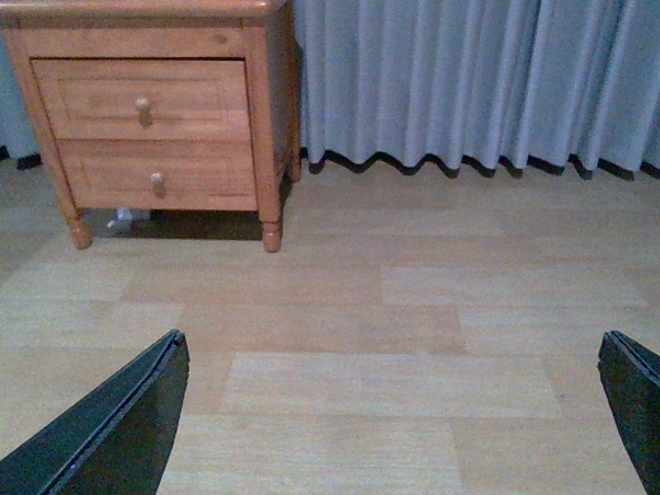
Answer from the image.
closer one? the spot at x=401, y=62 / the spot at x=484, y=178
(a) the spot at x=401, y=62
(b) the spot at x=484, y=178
(a) the spot at x=401, y=62
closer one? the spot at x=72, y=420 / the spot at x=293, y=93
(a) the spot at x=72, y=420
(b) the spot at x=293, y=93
(a) the spot at x=72, y=420
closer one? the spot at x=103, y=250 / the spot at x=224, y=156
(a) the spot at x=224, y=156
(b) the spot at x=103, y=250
(a) the spot at x=224, y=156
